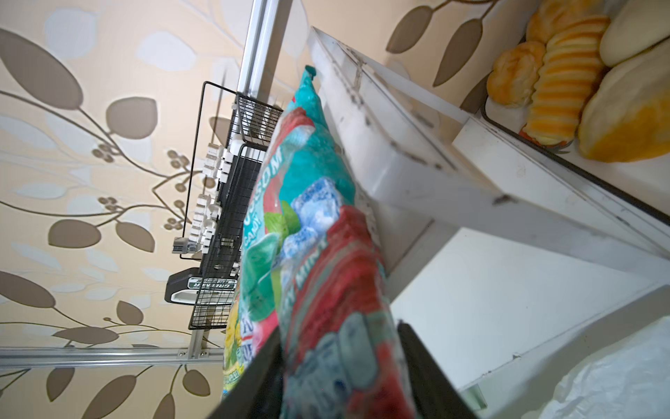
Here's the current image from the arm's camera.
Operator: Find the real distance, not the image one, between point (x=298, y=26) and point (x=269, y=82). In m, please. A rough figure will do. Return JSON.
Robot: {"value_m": 0.09}
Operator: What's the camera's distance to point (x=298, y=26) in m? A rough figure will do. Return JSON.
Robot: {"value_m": 0.35}
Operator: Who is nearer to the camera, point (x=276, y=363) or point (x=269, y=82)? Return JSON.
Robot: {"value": "point (x=276, y=363)"}
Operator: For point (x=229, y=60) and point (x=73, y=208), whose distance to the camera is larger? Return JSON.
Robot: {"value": "point (x=73, y=208)"}
